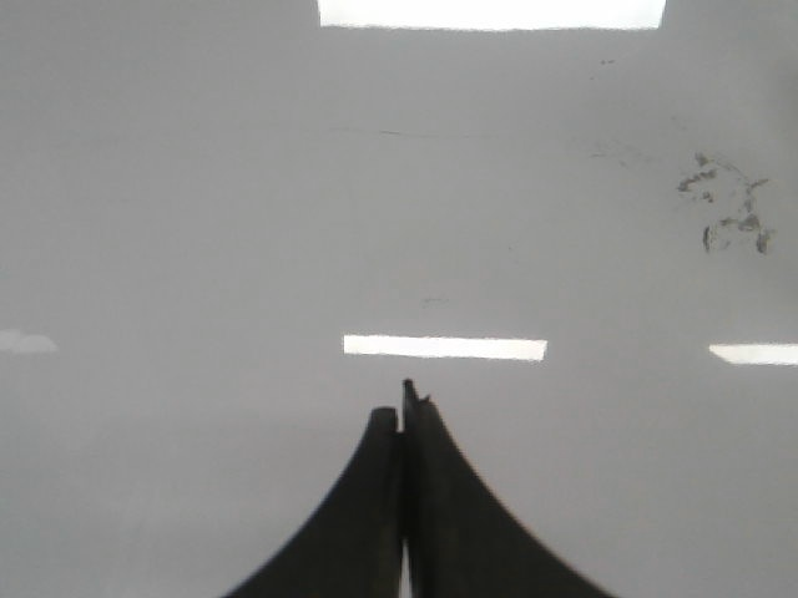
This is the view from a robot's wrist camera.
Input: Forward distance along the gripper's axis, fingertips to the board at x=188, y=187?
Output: 25.4 centimetres
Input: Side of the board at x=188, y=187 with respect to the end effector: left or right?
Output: left
